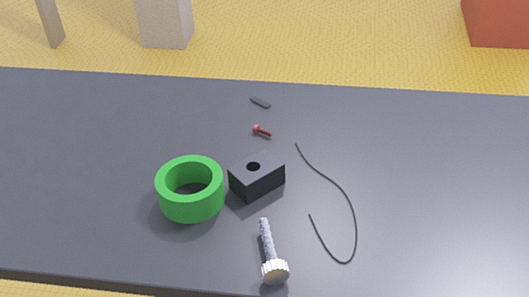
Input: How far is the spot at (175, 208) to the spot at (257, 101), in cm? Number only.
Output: 32.7
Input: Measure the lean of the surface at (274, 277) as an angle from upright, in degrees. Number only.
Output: 0
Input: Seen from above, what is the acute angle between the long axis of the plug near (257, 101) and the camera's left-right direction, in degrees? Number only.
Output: 42
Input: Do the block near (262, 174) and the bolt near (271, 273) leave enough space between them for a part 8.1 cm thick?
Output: No
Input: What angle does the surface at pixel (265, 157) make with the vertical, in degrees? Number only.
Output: 90
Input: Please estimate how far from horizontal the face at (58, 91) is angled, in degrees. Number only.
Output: 0
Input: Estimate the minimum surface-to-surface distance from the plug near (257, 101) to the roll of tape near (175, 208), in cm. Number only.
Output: 21.1
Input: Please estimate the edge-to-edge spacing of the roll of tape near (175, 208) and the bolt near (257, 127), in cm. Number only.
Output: 13.4
